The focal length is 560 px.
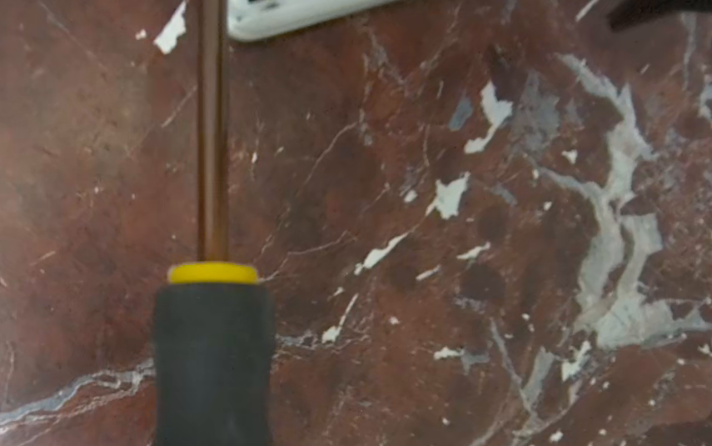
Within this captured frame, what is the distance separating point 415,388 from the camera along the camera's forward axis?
168mm

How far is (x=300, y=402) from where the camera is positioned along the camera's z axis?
0.152m

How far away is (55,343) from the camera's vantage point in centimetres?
12.2

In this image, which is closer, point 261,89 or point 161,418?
point 161,418

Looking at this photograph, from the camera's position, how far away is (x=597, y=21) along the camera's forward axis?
0.185 meters

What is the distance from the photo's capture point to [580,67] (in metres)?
0.184

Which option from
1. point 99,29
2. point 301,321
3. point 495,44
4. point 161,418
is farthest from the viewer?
point 495,44

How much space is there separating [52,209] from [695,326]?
19.8 cm

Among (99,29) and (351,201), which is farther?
(351,201)

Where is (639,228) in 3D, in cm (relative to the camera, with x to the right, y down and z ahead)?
(7.9, 0.4, 19.7)

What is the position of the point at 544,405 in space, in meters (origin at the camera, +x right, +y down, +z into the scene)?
(0.055, 0.054, 0.188)

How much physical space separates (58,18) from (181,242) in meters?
0.054

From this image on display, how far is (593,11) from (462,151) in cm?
4.9

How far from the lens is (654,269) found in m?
0.201

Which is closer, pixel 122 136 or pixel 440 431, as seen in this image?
pixel 122 136

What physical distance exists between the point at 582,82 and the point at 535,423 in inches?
3.62

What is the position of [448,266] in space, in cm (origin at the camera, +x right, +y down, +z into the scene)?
(2.4, 1.3, 17.0)

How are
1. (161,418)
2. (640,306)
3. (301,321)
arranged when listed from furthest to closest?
(640,306)
(301,321)
(161,418)

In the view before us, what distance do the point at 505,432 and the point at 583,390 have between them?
28mm

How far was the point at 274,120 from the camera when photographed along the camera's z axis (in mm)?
145

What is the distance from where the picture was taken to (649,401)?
0.673ft

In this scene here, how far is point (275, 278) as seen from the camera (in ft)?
0.483

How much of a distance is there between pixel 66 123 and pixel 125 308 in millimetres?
43
